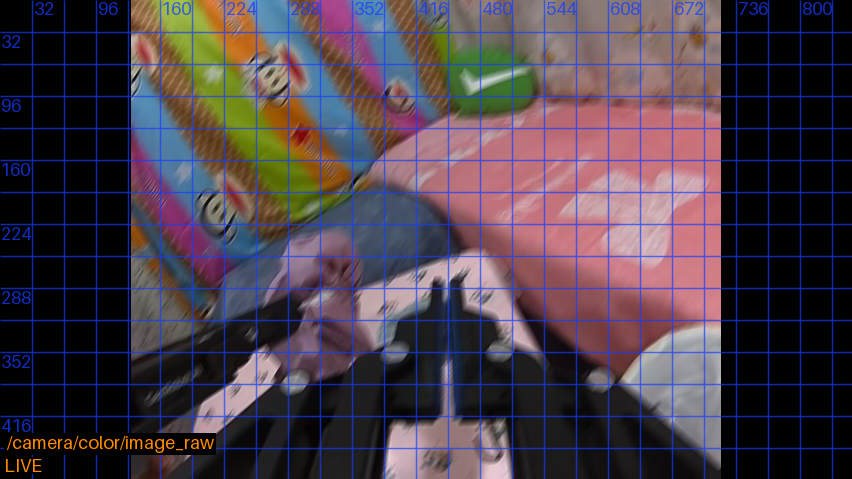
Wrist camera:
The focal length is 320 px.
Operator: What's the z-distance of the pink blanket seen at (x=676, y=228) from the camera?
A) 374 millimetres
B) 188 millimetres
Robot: A
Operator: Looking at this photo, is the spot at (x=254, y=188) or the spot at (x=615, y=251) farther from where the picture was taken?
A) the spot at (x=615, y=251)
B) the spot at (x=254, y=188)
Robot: B
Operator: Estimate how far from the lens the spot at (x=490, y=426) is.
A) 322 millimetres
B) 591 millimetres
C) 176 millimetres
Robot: A
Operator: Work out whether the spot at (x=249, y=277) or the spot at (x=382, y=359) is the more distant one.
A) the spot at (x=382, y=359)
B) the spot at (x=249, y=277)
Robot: B
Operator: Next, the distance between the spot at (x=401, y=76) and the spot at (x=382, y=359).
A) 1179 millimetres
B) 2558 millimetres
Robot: A
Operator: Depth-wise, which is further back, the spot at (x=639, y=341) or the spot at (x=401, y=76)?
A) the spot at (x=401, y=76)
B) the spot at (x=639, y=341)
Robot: A
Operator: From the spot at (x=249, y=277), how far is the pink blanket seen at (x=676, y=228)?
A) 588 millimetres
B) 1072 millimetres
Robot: B
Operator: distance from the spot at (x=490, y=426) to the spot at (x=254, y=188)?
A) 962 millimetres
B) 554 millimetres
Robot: A
